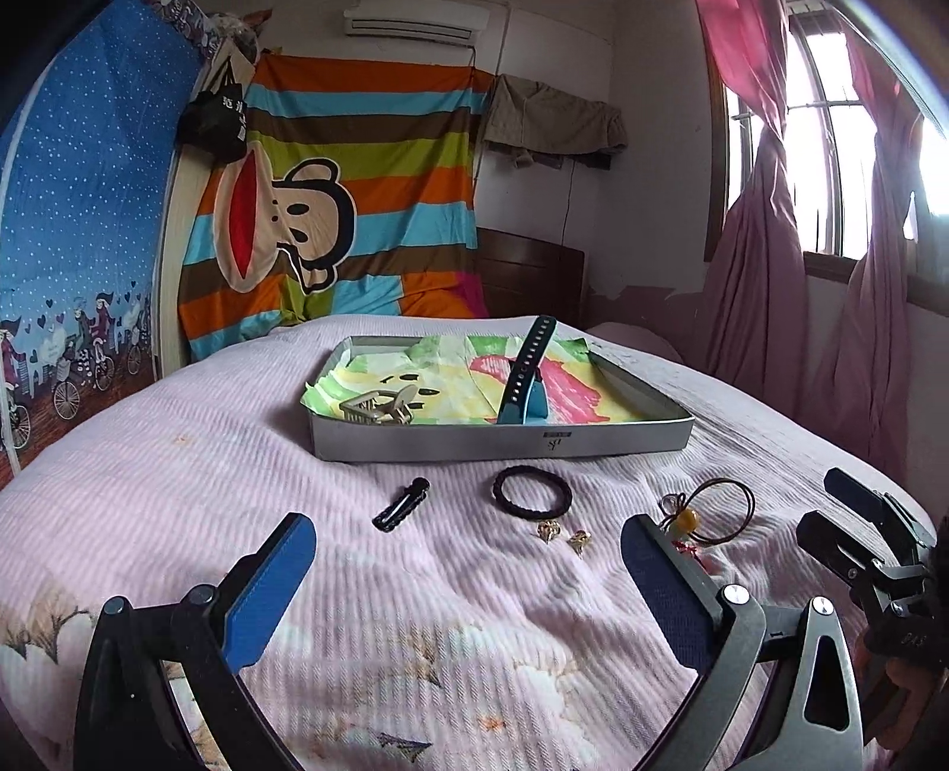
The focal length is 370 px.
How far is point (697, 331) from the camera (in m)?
1.103
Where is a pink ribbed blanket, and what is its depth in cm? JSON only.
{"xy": [178, 475], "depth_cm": 15.3}
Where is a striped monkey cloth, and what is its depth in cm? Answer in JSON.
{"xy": [333, 220], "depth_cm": 137.7}
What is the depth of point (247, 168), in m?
1.063
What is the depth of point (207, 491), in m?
0.157
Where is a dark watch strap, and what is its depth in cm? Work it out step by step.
Pixel: (525, 371)
Opposite edges: (521, 423), (531, 328)
Size in the image = sqrt((531 - 521)^2 + (423 - 328)^2) = 96 px
Physical size ≈ 7.6 cm
Depth = focal length * physical size / size in the image = 370 * 7.6 / 96 = 29.3 cm
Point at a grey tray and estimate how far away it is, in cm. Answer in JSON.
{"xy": [505, 442], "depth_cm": 26.8}
